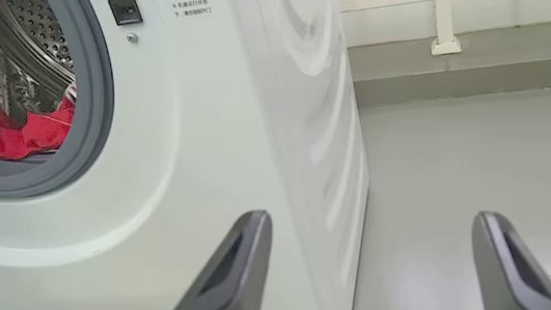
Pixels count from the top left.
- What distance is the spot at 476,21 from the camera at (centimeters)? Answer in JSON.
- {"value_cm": 139.3}
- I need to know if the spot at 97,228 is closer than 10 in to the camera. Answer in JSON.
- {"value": false}
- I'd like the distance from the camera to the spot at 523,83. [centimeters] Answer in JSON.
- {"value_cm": 116.9}
